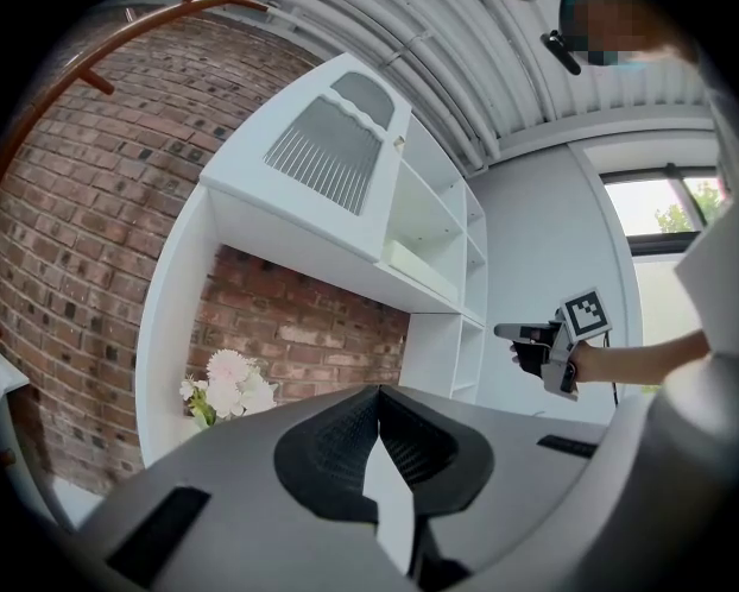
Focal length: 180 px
Estimate the distance that separates pixel [278, 306] and pixel [405, 174]. Report lengths in inches. Digits only.
Answer: 20.5
If you measured from the camera, how much farther would pixel [460, 358] be than pixel [278, 306]? Report lengths in inches. Digits only.
Answer: 10.3
What is the distance between the camera and pixel [277, 422]? Report lengths in inches. Digits only.
Answer: 2.4
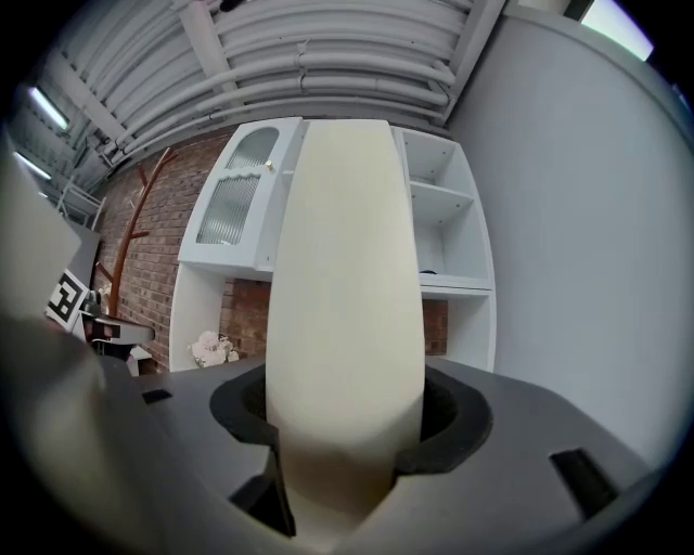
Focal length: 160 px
Estimate the distance that separates pixel [246, 191] and pixel [397, 194]. Report lengths in inches. Digits only.
Answer: 20.8
What is the distance between the camera and pixel [403, 227]? Report lengths in inches. Digits only.
Answer: 3.1
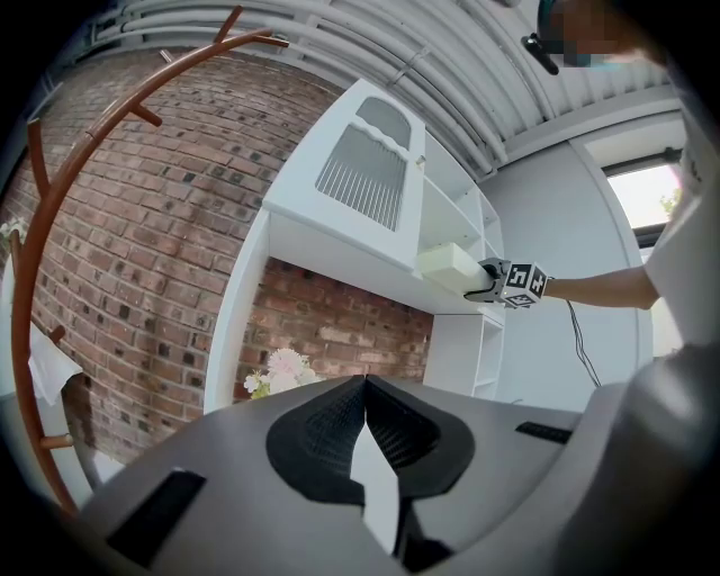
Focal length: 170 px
Estimate the distance that separates pixel [440, 138] and pixel [432, 225]. Report lengths in inches. Digits only.
Answer: 37.3
What is the distance between the camera and pixel [440, 138]? Report lengths in inches. Digits only.
Answer: 36.8
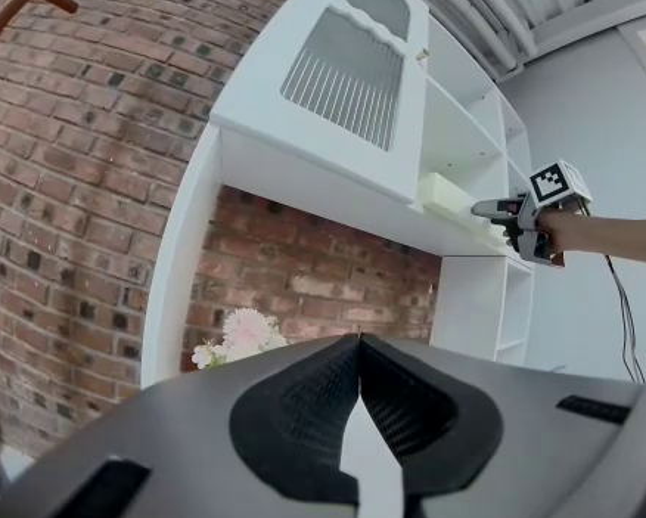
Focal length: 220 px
Estimate the distance that separates pixel [397, 328] and pixel [449, 45]. Report lengths in inches. Digits only.
Answer: 37.5
What is the distance between the camera and pixel [397, 328]? Report lengths in inches. Digits only.
Answer: 28.7
